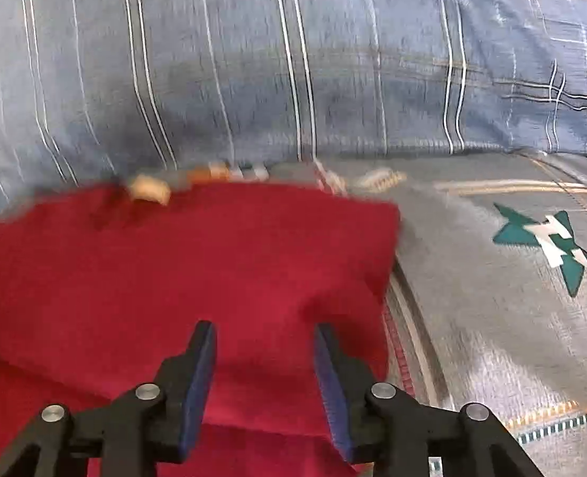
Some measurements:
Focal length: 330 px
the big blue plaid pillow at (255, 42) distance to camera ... 10.5 inches
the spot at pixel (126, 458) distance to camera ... 1.9 inches
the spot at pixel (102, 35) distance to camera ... 10.1 inches
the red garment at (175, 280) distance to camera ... 6.6 inches
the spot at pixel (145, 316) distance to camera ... 6.1 inches
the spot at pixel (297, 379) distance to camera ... 4.8 inches
